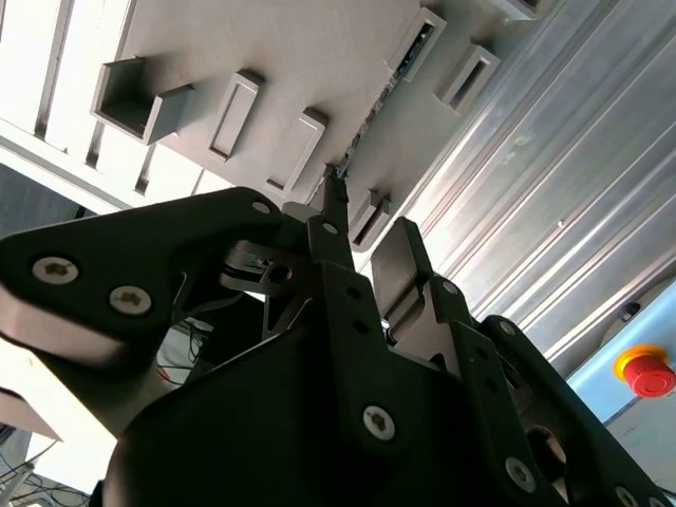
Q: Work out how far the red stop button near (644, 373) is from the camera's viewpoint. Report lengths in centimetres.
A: 28.5 centimetres
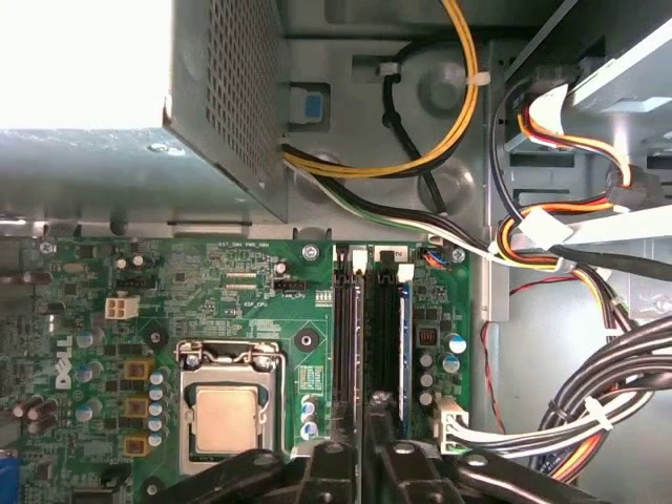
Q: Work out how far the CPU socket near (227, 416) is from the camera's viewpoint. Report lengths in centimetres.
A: 19.9 centimetres
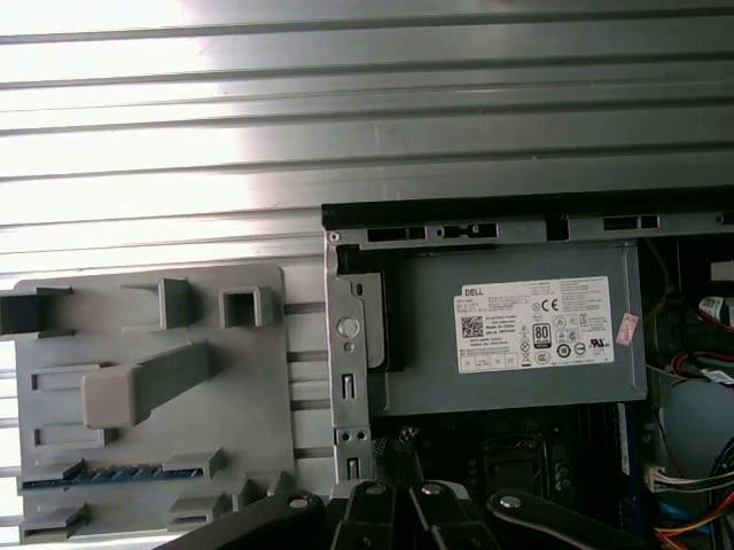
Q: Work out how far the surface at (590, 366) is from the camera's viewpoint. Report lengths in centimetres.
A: 22.1 centimetres
